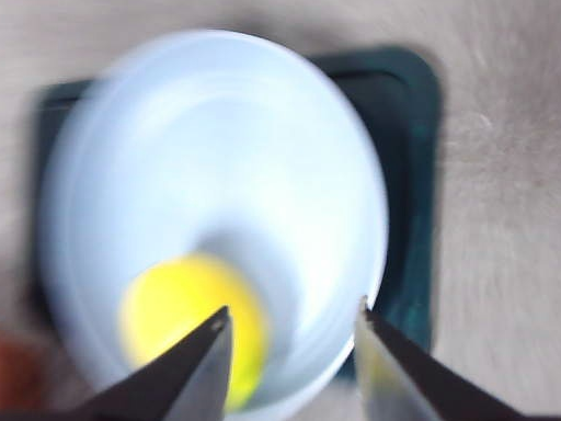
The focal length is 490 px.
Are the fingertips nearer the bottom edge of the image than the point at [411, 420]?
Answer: no
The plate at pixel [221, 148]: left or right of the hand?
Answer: left
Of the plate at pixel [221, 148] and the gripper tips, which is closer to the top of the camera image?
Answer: the plate at pixel [221, 148]
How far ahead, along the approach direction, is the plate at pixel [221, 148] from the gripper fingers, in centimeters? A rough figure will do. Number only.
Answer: 16
